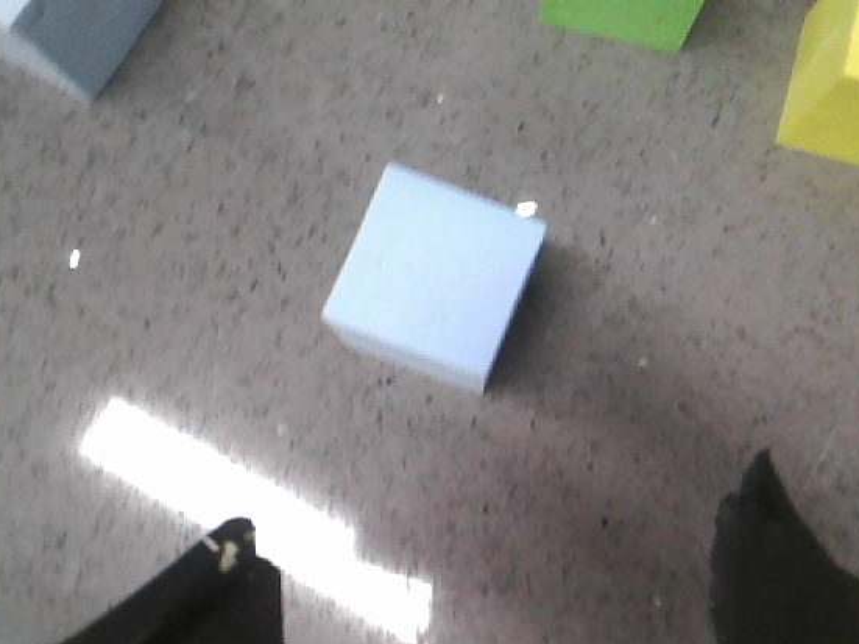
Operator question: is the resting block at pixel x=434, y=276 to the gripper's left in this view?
Yep
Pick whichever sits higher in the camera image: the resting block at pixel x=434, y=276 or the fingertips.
The resting block at pixel x=434, y=276
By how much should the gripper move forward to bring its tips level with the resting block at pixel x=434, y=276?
14.9 cm
